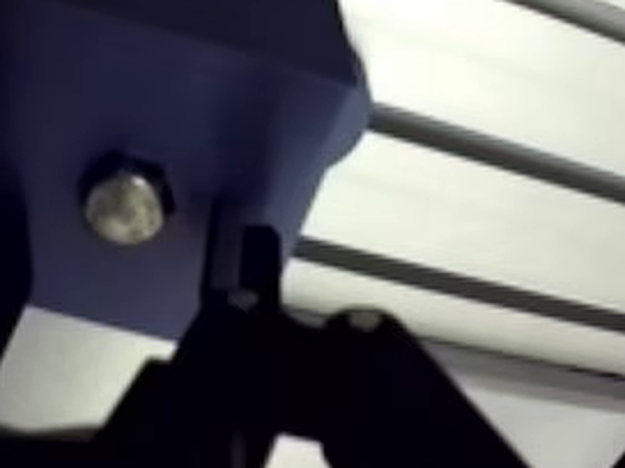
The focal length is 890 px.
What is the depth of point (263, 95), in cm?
17.0
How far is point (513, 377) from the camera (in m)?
0.30
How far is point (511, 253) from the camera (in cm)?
27.8
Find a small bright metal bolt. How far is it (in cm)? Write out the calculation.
Pixel: (125, 203)
Opposite edges: (83, 207), (164, 207)
Span in pixels = 164 - 83 = 81 px
Physical span ≈ 1.6 cm
Depth = focal length * physical span / span in pixels = 890 * 1.6 / 81 = 17.6 cm
